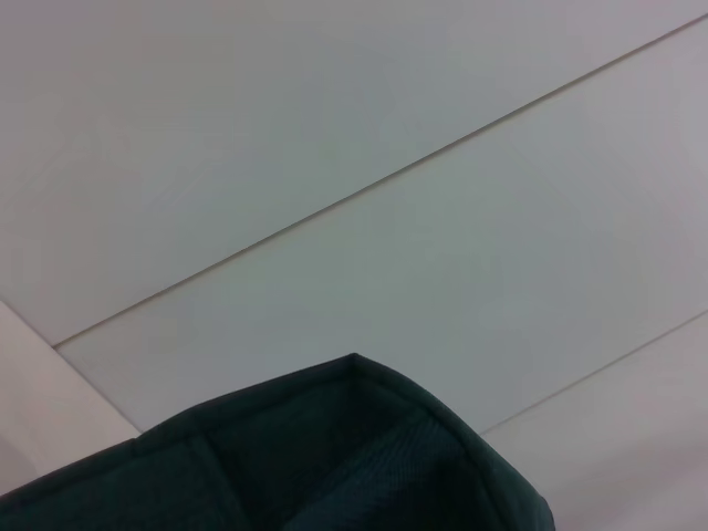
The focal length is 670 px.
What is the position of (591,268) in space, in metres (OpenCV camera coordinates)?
(0.220, -0.001, 0.611)

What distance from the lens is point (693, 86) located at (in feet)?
1.694

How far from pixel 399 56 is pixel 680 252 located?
1.291 ft

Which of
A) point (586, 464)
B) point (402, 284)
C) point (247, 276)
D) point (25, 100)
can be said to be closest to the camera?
point (25, 100)

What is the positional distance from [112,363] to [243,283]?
106mm

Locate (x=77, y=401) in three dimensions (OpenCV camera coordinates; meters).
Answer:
(-0.175, 0.086, 0.442)

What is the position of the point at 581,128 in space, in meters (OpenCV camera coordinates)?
(0.172, -0.103, 0.498)

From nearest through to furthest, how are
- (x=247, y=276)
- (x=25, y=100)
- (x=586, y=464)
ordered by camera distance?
(x=25, y=100), (x=247, y=276), (x=586, y=464)

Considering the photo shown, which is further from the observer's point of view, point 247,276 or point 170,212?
point 247,276

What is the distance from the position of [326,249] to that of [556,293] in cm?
25.0

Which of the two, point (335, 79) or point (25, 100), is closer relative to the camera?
point (25, 100)

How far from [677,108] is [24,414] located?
0.499m

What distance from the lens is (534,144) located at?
0.490 m

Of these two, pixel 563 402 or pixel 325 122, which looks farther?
pixel 563 402

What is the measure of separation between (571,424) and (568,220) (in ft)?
1.097

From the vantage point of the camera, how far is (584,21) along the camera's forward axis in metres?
0.441

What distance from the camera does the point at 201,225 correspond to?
1.398 feet

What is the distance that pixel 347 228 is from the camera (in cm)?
47.3

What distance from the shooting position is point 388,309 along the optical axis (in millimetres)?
542

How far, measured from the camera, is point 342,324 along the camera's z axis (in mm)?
533

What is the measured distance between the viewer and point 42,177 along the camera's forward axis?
370 mm

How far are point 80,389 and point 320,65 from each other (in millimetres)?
265

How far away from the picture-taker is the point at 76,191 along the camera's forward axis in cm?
38.2
